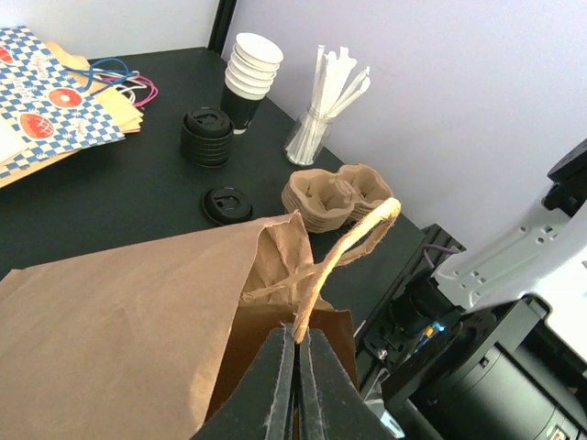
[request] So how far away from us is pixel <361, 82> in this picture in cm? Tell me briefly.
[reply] The depth is 64.4cm.
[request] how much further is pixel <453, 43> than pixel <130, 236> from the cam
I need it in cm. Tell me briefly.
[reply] Approximately 15.6cm.
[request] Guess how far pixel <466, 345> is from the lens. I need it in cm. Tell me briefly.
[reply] That's 17.2cm.
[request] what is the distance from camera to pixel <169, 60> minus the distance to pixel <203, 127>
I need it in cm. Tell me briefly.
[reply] Pixel <169, 60> is farther by 22.0cm.
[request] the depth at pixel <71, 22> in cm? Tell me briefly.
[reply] It's about 64.5cm away.
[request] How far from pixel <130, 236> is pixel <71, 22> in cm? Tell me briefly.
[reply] Roughly 44.5cm in a straight line.
